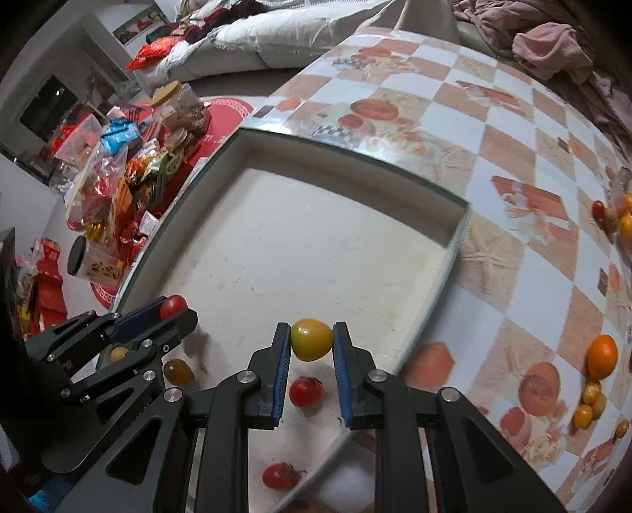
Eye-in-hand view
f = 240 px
Is the yellow tomato at pixel (311, 339) less than 20 centimetres away from where the picture was taken?

Yep

Kindly provide the distance between the point at (469, 390) and the yellow tomato at pixel (311, 339). In centimeters, please.

11.7 centimetres

Along the viewing direction, how far away is the point at (484, 104) (centimeters)?

18.1 centimetres

Tell me the distance from the camera to the point at (161, 249). In centimeters, please.

19.3 centimetres

What's the distance from my viewpoint to the point at (469, 358) (centimeters)?

12.9 centimetres

I need to know if the point at (454, 203) is closer than 8.2 centimetres to the camera.

Nope

does the point at (491, 364) sit further than 20 centimetres away from the lens

Nope

Tell me the distance from the viewpoint to the point at (502, 362). In centimeters, please.

12.0 centimetres

